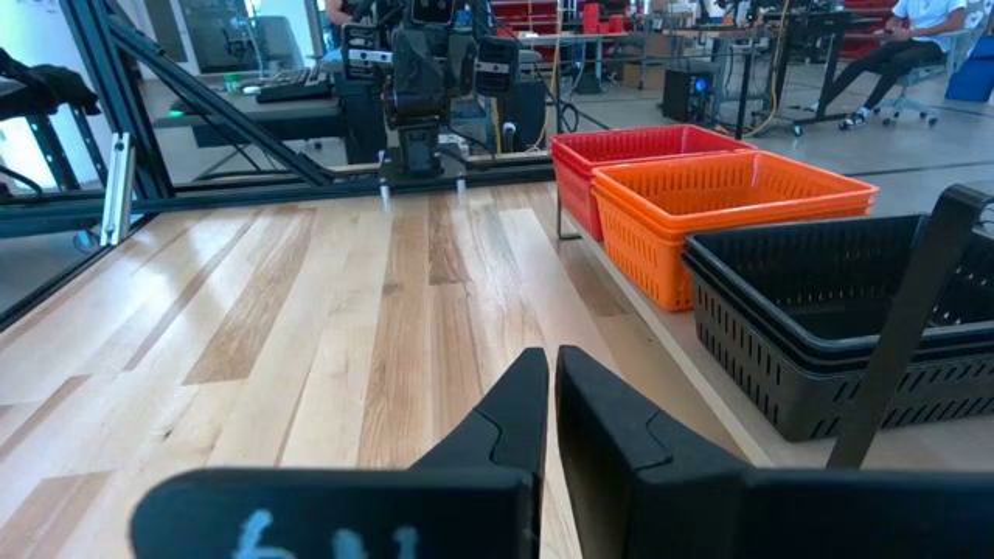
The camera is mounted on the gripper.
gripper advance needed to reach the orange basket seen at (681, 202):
33.3cm
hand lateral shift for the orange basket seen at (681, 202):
14.3cm right
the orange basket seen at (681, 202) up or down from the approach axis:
down
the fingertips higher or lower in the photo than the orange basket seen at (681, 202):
lower
